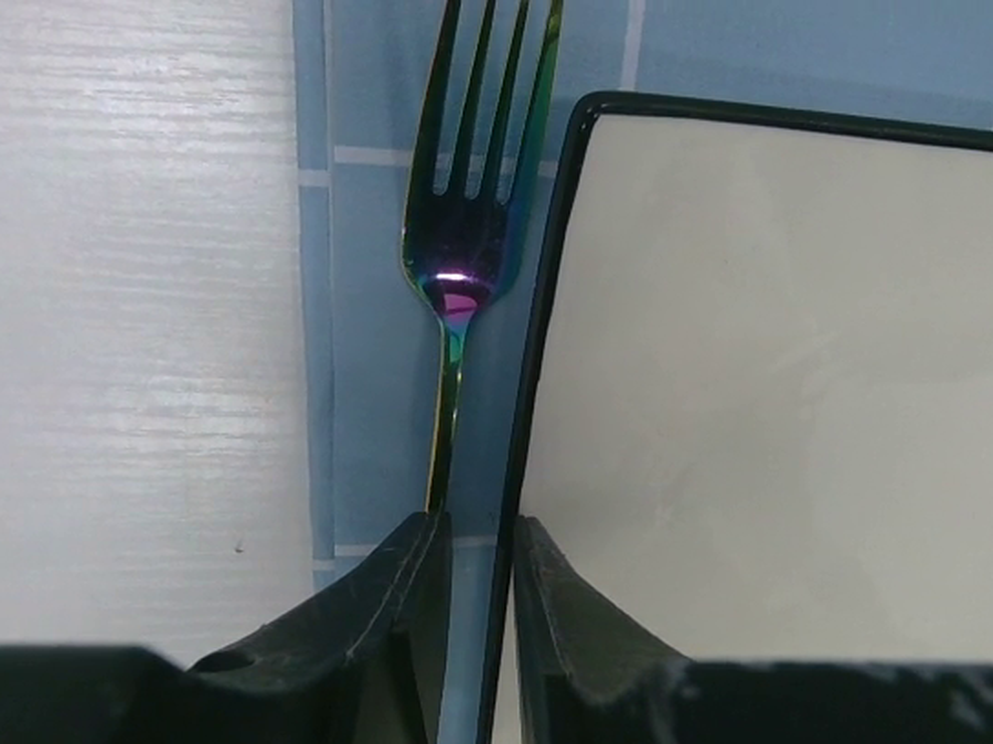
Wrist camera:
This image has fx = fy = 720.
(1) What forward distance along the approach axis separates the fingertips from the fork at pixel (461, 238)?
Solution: Measured along the approach axis, the fingertips are short of the fork at pixel (461, 238) by 3.6 cm.
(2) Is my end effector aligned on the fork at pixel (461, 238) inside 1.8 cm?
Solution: No.
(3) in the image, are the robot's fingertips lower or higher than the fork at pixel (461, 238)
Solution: In the image, the robot's fingertips appear lower than the fork at pixel (461, 238).
